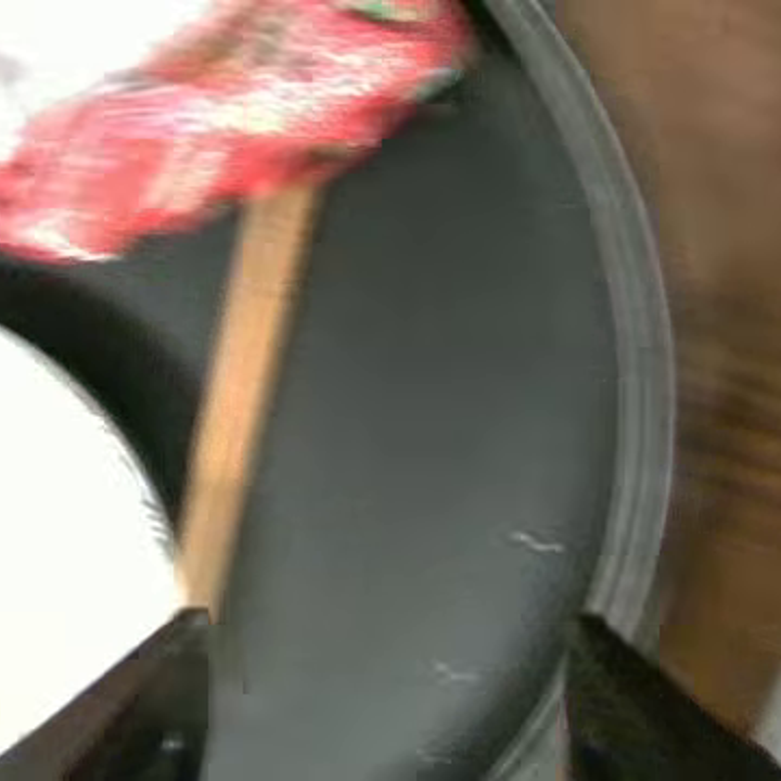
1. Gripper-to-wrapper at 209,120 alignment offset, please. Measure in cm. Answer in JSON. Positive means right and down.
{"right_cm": -4.5, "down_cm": -5.8}
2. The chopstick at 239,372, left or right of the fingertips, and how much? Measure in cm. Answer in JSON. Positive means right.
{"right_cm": -4.2}
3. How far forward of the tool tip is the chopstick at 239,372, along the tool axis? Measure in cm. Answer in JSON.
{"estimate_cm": 12.4}
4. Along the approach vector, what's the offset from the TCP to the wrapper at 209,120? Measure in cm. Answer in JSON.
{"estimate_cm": 12.6}
